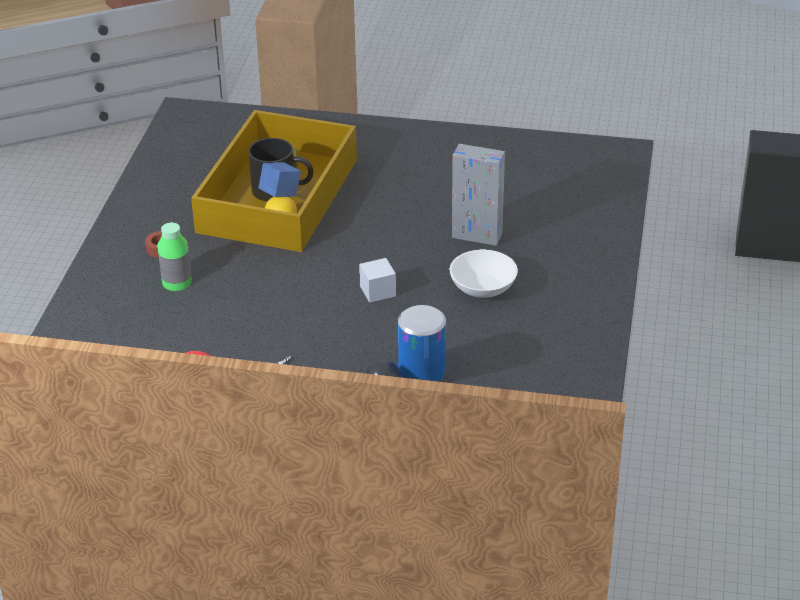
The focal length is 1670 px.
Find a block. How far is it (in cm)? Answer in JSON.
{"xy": [377, 280], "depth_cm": 275.0}
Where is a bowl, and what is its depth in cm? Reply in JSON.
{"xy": [483, 273], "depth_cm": 282.2}
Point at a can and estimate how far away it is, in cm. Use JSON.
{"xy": [422, 343], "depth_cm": 254.5}
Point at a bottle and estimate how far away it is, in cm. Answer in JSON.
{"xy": [174, 258], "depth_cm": 276.2}
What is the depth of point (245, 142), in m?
3.077
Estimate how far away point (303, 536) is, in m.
2.518
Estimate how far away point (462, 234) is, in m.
2.900
